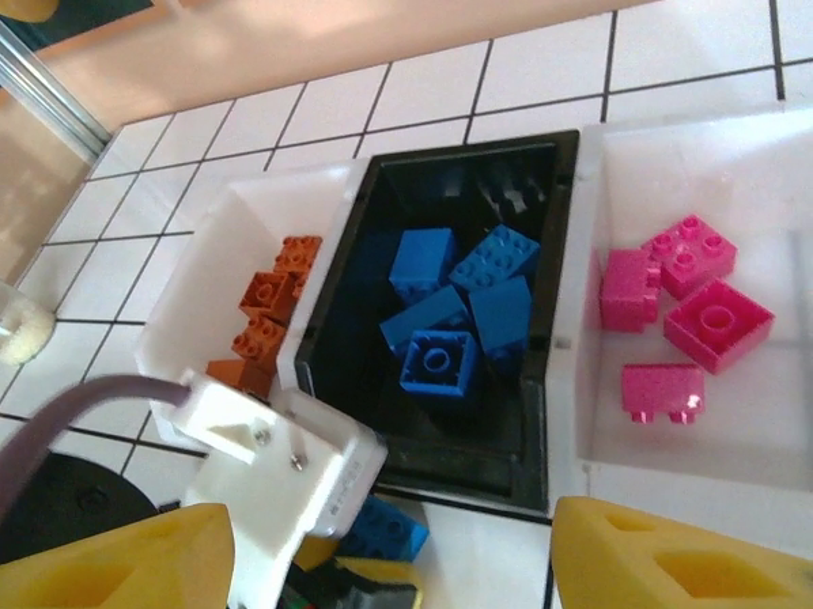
Prompt: If this camera image were flipped horizontally once, which side of the studded pink lego at (718, 325) would the blue lego at (506, 254) be on: right or left?
Response: Right

Prompt: Does moving the studded pink lego at (718, 325) to the image centre require decreasing its x-coordinate?
Response: Yes

